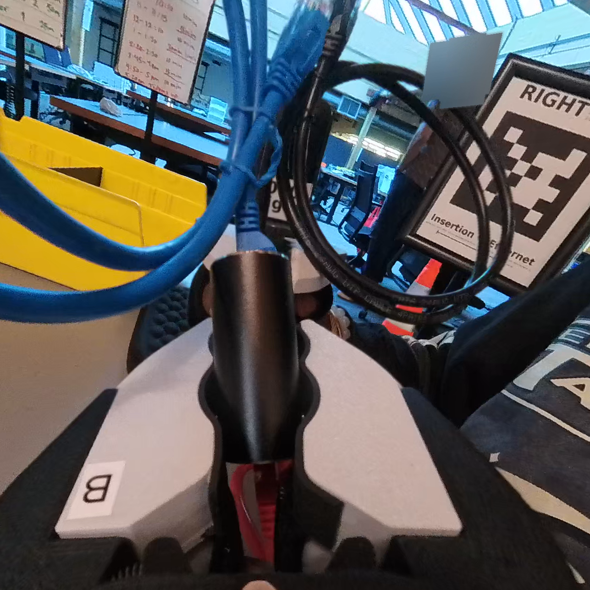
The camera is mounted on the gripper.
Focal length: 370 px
What's the depth to the free blue plug at [308, 20] in centimeters? Round it.
12
Of the framed marker sign at [532, 178] and point [227, 329], which sits deeper in the scene?
framed marker sign at [532, 178]
How far back from the lens is point [35, 369] in centimeters? Round it.
23
What's the depth to point [532, 295] in centimeters? Round it.
33
How far is point [197, 122] from me, looking through this camera in centimeters? Round it.
262
Seen from the camera, which is farther off, point [145, 173] or point [235, 10]?
point [145, 173]
How much is the distance from the framed marker sign at [532, 178] to the free blue plug at [308, 20] in centimeters? Round it.
63
